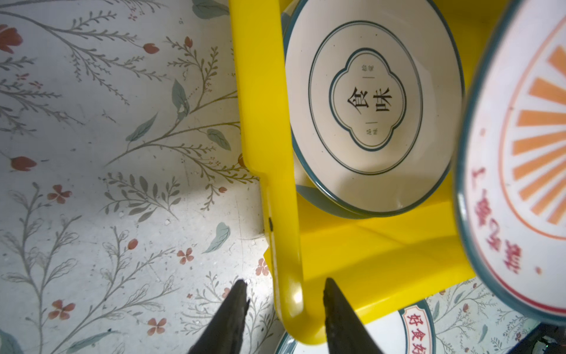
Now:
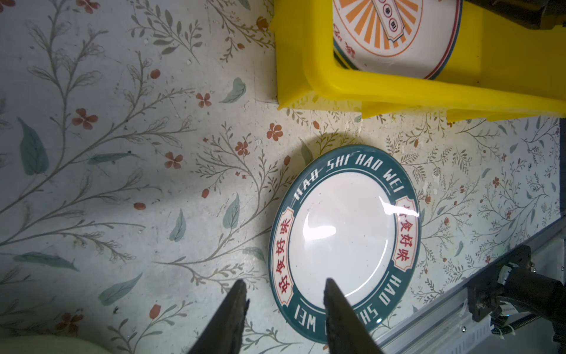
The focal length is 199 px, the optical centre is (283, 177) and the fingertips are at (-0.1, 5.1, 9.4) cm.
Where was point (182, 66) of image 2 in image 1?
[161, 228]
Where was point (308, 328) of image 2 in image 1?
out of view
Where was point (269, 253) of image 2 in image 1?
out of view
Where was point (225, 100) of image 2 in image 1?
[209, 249]
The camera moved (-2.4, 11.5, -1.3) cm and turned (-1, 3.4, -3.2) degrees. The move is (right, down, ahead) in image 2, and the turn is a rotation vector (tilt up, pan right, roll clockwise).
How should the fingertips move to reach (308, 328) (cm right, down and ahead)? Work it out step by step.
In image 1: out of view, so can't triangulate
Depth by eye ≈ 19.6 cm
Right of the camera ≈ 2.5 cm
Down from the camera ≈ 13.9 cm
Offset = (right, down, depth) − fingertips = (2.5, 13.9, 19.6) − (-0.1, 5.1, 9.4) = (2.6, 8.8, 10.2) cm
If I closed now, would that point be between the fingertips? no
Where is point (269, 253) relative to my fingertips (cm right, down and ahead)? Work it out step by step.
In image 1: out of view, so can't triangulate
Depth by eye ≈ 17.5 cm
Right of the camera ≈ -1.2 cm
Down from the camera ≈ 6.3 cm
Offset = (right, down, depth) − fingertips = (-1.2, 6.3, 17.5) − (-0.1, 5.1, 9.4) = (-1.1, 1.2, 8.1) cm
If I closed now, would that point be between the fingertips? no
